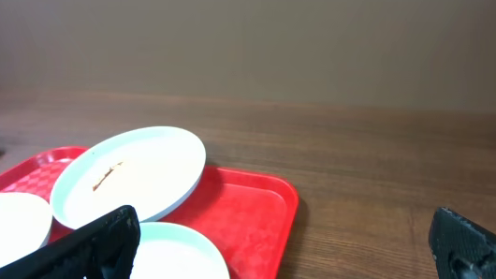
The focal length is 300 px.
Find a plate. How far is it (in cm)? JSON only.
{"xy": [138, 170], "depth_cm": 41.1}
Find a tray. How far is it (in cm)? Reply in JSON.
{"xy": [238, 209], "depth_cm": 35.3}
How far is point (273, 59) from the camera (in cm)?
60.4
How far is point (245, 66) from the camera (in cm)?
62.2
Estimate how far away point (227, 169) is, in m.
0.403
